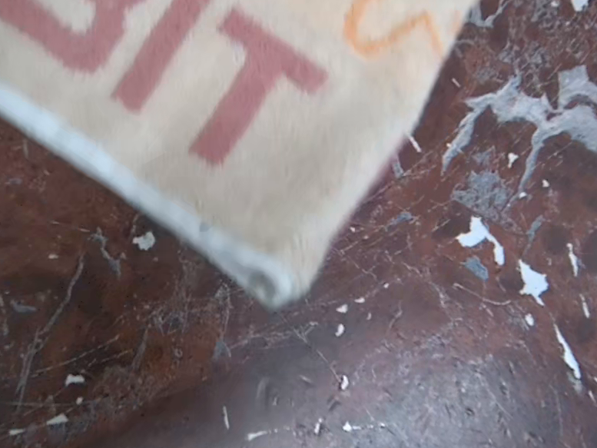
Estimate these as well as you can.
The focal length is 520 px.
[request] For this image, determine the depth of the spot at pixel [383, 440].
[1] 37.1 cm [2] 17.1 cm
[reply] 2
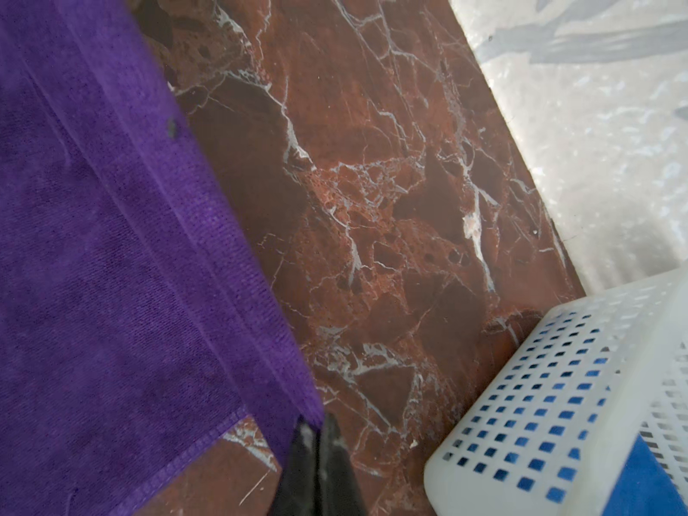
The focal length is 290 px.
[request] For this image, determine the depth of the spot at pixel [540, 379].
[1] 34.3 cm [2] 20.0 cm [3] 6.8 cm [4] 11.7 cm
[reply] 2
